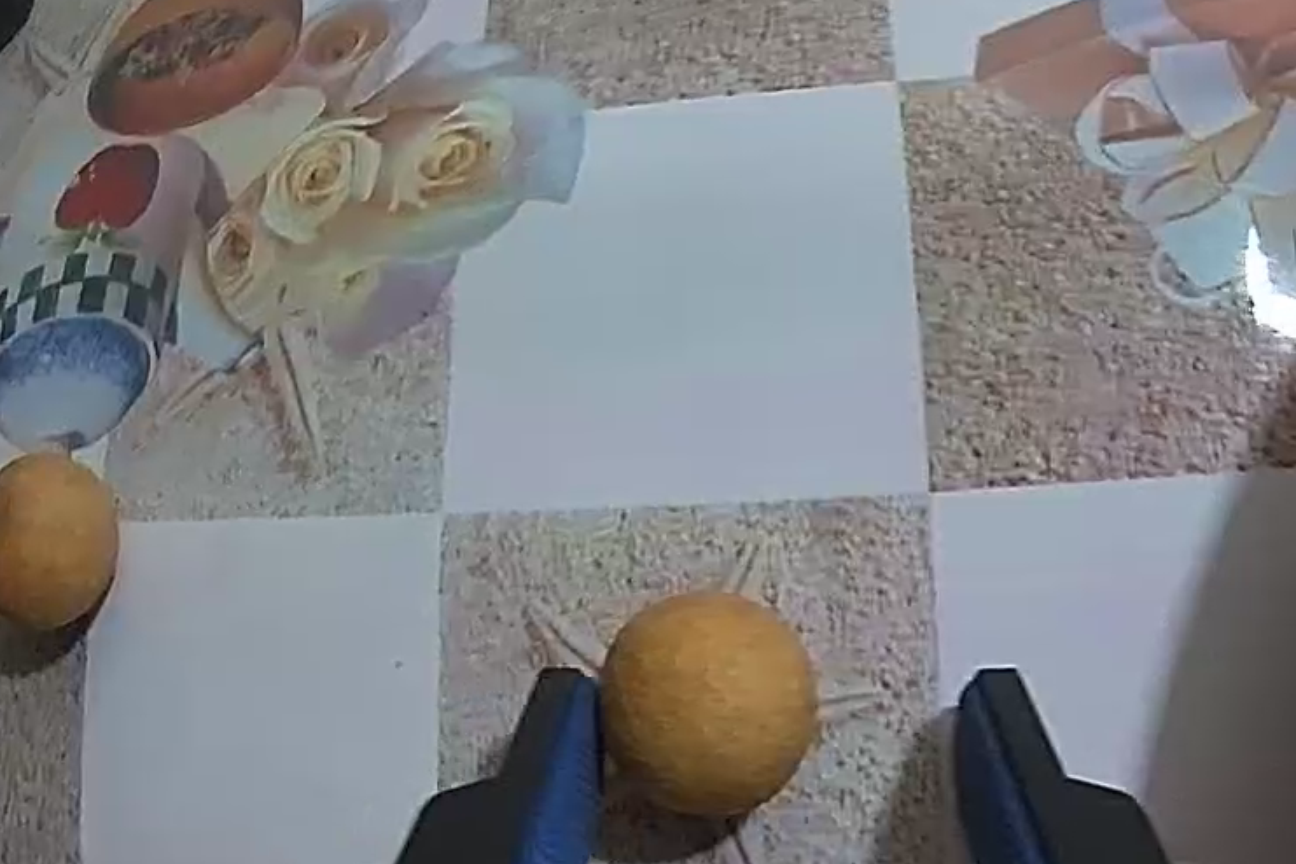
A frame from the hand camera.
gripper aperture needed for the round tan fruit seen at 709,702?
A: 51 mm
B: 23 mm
B
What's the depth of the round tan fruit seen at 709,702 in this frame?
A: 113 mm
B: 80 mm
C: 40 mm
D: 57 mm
A
